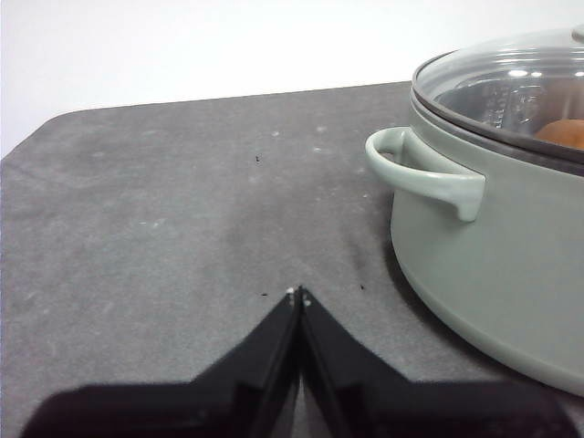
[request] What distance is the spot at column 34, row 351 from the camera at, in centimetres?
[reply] 26.9
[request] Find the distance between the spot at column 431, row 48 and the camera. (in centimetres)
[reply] 72.7
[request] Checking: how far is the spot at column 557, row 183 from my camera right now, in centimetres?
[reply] 16.3
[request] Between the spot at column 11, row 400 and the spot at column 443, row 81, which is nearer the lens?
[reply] spot at column 11, row 400
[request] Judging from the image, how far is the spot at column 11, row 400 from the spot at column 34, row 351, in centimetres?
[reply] 3.5
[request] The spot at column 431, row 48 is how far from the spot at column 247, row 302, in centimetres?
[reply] 62.1
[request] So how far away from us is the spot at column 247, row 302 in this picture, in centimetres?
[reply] 29.5
